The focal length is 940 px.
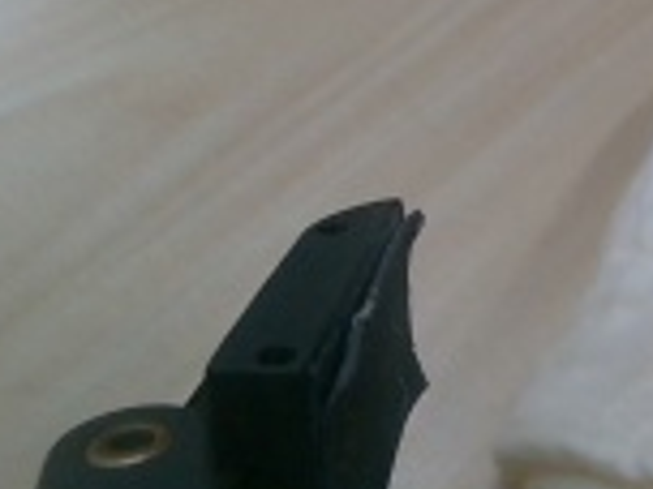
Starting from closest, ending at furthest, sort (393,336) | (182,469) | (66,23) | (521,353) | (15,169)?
(182,469), (393,336), (521,353), (15,169), (66,23)

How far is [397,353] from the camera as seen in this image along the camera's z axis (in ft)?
0.301

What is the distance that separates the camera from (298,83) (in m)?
0.205

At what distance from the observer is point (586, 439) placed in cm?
14.3

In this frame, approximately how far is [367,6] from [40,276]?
0.094 meters

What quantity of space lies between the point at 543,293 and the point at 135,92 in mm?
92

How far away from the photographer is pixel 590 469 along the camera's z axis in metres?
0.143

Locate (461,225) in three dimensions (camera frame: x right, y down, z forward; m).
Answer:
(0.027, -0.004, 0.184)

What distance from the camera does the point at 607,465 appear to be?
141mm

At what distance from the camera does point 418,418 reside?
0.161 m

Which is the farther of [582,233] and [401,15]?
[401,15]

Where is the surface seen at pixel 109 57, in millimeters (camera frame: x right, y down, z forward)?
(-43, -39, 208)

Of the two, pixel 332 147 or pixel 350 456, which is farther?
pixel 332 147

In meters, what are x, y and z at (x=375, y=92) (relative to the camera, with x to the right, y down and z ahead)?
(0.011, -0.033, 0.203)

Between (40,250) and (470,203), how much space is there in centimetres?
7.8

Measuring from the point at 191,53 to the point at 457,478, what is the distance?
0.355 feet

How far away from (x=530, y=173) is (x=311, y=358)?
0.128 meters

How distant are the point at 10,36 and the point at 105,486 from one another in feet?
0.534

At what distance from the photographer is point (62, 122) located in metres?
0.197

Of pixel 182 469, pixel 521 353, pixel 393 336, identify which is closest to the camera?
pixel 182 469

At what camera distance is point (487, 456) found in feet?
0.514

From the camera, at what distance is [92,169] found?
190 mm
